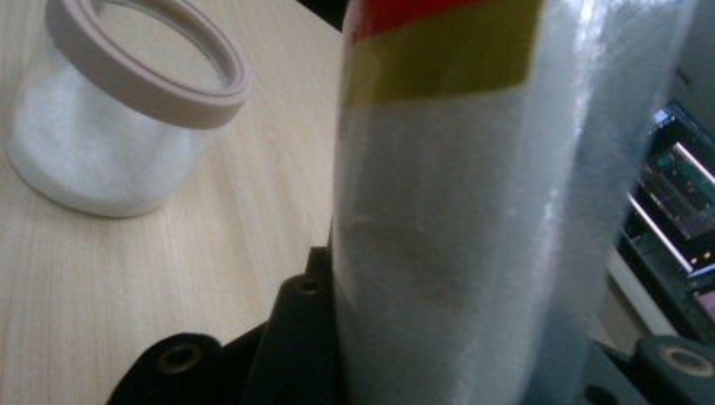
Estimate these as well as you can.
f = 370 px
Question: distance camera pixel (177, 329)
Answer in metres.
Answer: 0.18 m

Question: Say the depth of pixel (112, 307). Answer in metres.
Answer: 0.17 m

Question: From where this photo was taken, how far away is pixel (215, 157) in metres?
Answer: 0.27 m

Question: Which lies at a shorter distance from the camera: pixel (107, 314) or pixel (59, 54)?
Answer: pixel (59, 54)

Question: Quick one: depth of pixel (135, 226) in metres?
Answer: 0.20 m

Question: Where along the depth axis is pixel (317, 159), counting from the camera in metres?
Answer: 0.37 m

Question: How far is pixel (135, 226) to pixel (177, 329) in metres?
Answer: 0.06 m

